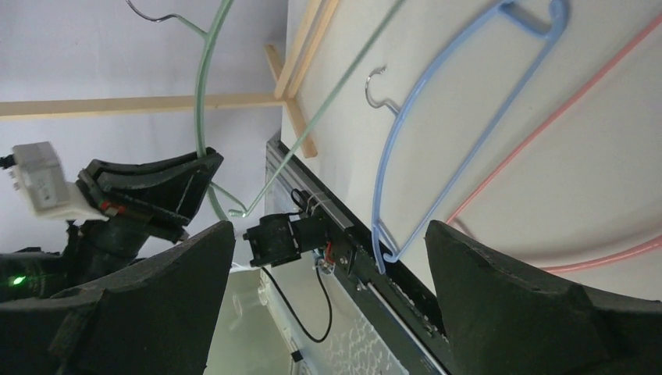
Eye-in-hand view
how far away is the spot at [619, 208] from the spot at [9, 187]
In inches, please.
Estimated: 35.3in.
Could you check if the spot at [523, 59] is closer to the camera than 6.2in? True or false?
False.
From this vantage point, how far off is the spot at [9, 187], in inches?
Around 24.4in.
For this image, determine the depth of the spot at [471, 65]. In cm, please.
It's about 33.1cm away.
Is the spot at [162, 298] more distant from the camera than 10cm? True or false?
False.
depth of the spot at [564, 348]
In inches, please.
Estimated at 2.4in.
